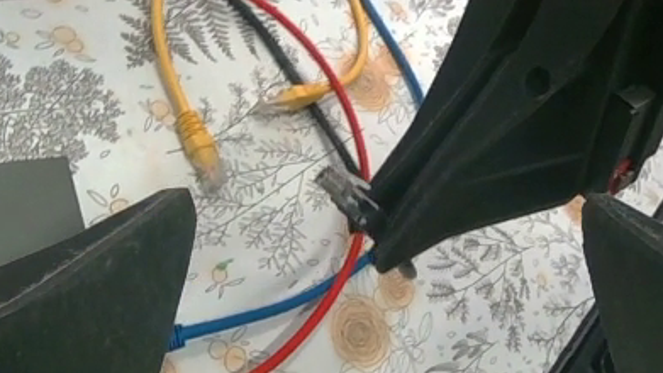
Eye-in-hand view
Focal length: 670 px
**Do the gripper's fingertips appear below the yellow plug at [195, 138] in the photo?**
yes

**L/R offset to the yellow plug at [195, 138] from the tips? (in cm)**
10.5 cm left

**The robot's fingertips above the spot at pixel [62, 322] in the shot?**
yes

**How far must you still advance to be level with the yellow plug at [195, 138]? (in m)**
0.141 m

